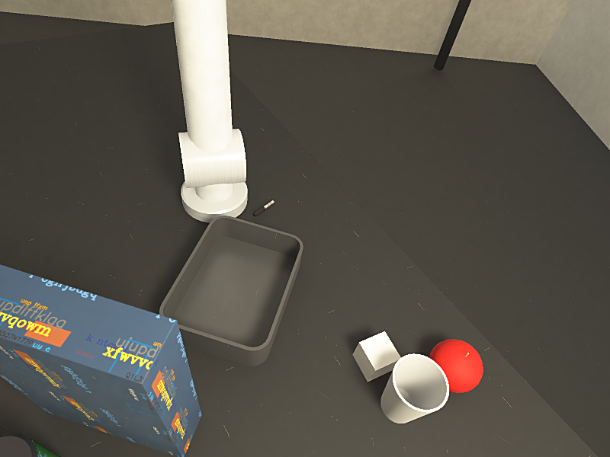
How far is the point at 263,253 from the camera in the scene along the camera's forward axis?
76.7cm

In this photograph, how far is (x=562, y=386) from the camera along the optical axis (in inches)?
61.15

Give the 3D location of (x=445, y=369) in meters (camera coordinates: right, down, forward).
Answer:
(0.214, 0.215, 0.599)

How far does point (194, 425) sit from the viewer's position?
0.544 metres

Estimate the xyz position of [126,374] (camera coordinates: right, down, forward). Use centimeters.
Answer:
(-14.1, 11.5, 31.2)

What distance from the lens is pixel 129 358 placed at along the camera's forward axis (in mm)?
320

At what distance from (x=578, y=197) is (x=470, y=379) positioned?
2.257m

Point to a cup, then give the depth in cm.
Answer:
(415,388), 60.7 cm

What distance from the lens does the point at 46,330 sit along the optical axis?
326 mm

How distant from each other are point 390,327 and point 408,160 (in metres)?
1.824

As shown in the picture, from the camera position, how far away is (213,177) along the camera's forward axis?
0.725 metres

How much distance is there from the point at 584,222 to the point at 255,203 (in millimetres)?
2140

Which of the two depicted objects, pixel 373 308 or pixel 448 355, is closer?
pixel 448 355

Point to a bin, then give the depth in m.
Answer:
(235, 289), 0.708 m

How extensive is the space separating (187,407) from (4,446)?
19.1 cm

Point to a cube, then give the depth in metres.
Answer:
(376, 356), 0.611 metres

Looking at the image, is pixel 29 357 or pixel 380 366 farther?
pixel 380 366

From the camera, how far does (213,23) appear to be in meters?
0.578

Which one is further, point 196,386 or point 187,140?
point 187,140

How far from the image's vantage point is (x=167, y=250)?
74.7 cm
